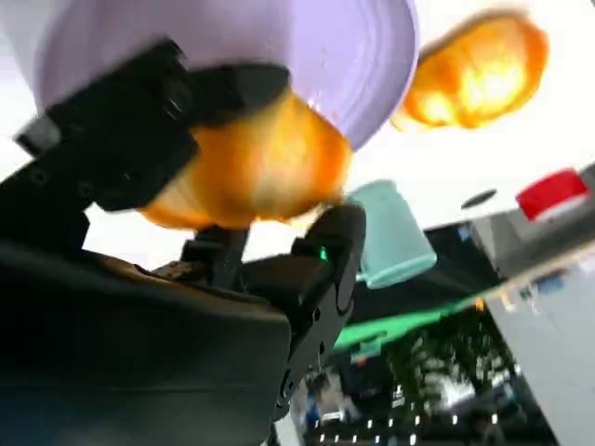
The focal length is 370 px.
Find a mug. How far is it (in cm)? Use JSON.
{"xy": [400, 253], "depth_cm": 35.2}
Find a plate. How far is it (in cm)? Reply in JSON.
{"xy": [350, 51], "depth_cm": 20.7}
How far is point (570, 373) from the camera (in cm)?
206.9
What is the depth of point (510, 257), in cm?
176.5
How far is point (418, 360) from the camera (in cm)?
370.5
